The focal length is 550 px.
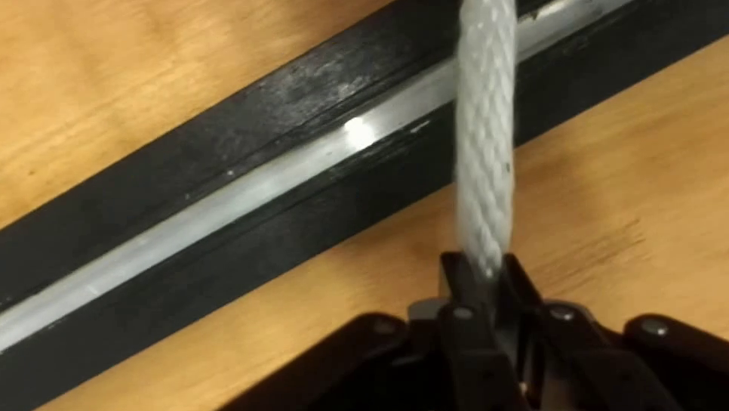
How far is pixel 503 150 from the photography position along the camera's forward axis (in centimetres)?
15.3

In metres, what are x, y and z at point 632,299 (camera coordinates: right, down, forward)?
(0.132, 0.046, 0.267)

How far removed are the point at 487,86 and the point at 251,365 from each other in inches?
7.68

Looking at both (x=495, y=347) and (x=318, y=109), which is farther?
(x=318, y=109)

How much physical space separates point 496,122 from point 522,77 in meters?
0.06

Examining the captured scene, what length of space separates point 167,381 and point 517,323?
21.2 centimetres

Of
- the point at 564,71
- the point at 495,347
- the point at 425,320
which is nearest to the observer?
the point at 495,347

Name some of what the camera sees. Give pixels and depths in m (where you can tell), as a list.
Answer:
- black bar (146, 186): 0.214 m
- white rope (486, 108)

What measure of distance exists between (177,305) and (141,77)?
11.4cm

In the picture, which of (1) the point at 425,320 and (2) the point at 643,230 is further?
(2) the point at 643,230

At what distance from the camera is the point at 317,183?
0.21m

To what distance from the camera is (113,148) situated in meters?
0.27

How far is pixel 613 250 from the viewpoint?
0.27m

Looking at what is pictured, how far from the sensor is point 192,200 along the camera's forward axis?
21.4 centimetres

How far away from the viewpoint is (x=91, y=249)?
0.22 m

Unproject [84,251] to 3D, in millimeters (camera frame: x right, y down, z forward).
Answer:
(-109, 18, 218)

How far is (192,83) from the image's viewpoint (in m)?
0.27

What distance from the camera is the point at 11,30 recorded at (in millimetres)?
266
